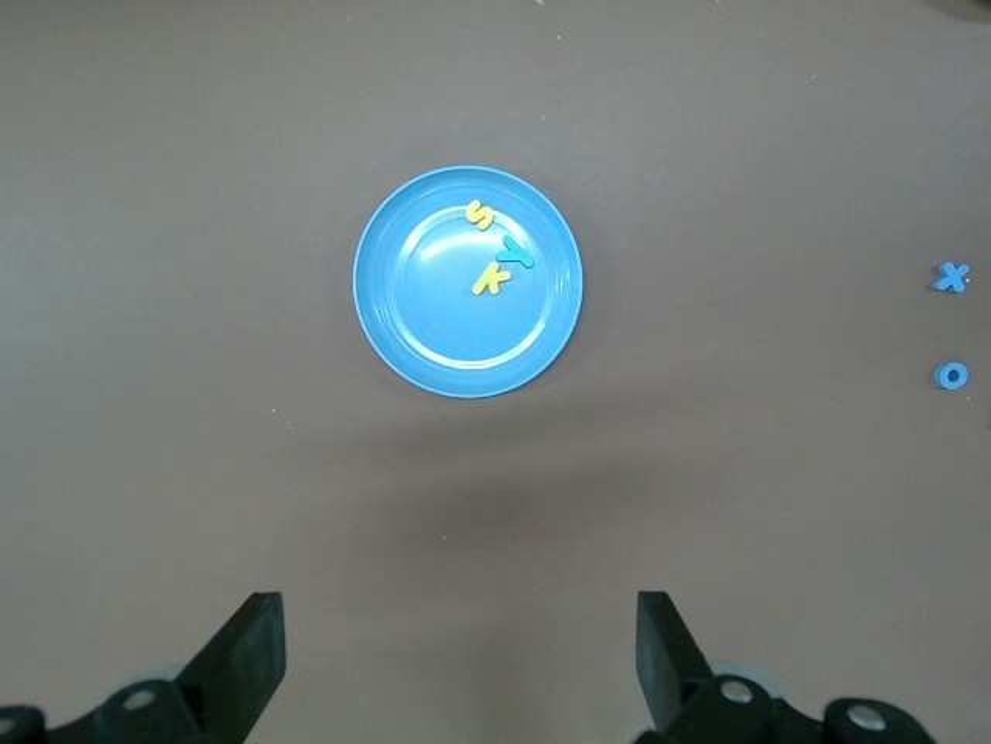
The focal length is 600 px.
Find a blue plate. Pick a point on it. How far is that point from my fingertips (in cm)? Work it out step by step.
Where the fingertips would meet: at (462, 605), depth ≈ 16.4 cm
Blue plate: at (466, 262), depth ≈ 52.8 cm
Forward = object depth - fingertip depth = 52.8 - 16.4 = 36.4 cm
Right of the fingertips ≈ -1.9 cm
Down from the fingertips ≈ -16.4 cm
Total distance = √(forward² + right² + down²) = √(36.4² + (-1.9)² + (-16.4)²) = 40.0 cm
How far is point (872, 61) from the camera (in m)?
0.50
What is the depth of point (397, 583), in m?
0.58
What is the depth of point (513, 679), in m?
0.60
